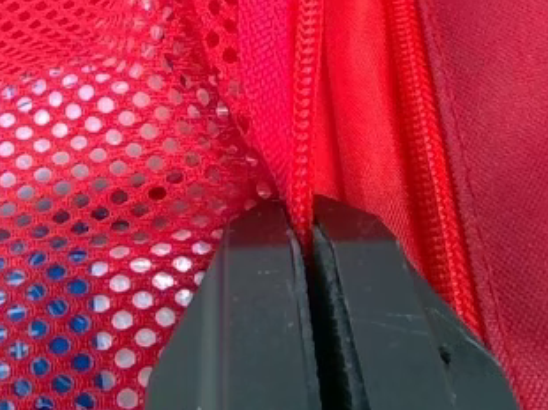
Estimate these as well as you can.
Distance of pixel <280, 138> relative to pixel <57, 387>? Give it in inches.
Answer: 2 in.
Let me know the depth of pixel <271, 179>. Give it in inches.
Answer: 4 in.
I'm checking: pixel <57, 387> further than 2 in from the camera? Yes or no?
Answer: Yes.
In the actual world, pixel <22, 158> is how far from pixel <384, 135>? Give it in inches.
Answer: 2 in.
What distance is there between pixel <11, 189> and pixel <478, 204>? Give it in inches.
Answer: 3 in.
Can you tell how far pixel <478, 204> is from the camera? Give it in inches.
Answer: 4 in.
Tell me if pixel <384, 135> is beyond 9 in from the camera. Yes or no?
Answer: No.
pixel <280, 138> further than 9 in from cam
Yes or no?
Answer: No.
